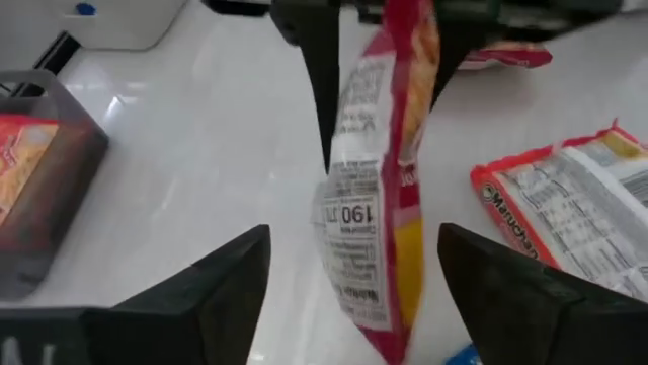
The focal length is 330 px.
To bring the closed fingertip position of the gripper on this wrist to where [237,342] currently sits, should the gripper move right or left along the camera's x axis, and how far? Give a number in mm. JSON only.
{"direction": "left", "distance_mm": 31}

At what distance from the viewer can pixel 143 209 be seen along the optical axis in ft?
0.984

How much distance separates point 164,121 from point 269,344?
25.6 cm

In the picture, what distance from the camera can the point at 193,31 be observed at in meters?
0.420

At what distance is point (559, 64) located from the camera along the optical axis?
311 mm

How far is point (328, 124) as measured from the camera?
0.523 feet

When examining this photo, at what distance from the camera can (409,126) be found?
10.3cm

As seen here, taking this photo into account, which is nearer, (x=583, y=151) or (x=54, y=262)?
(x=583, y=151)

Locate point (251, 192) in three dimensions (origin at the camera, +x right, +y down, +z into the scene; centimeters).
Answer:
(-6.7, 0.6, 29.2)

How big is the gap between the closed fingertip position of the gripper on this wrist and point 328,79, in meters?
0.080

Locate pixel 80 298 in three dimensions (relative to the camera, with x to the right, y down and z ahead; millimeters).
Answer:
(-202, 92, 266)

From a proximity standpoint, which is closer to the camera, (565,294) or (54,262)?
(565,294)

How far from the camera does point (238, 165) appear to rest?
308 millimetres

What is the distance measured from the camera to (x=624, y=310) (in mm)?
50

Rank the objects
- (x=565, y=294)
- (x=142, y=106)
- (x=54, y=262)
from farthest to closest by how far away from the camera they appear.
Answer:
1. (x=142, y=106)
2. (x=54, y=262)
3. (x=565, y=294)

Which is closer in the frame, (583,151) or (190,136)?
(583,151)

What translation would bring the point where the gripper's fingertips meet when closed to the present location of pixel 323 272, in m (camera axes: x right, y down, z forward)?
(-0.012, 0.046, 0.140)

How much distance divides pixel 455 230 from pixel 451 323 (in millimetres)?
153

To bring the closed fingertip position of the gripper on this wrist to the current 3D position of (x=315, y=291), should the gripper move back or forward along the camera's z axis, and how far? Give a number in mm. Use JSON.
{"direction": "forward", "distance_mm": 134}

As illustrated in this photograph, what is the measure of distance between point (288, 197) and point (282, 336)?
11.0 centimetres

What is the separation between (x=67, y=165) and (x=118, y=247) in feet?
0.299

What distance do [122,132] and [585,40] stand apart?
48.7 cm

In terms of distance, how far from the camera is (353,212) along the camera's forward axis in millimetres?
109

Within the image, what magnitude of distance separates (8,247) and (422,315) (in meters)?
0.316

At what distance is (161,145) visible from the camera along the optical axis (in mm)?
335

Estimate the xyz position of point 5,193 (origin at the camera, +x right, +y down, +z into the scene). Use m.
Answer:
(-0.274, 0.006, 0.277)

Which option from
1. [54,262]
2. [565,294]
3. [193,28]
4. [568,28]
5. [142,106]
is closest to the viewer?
[565,294]
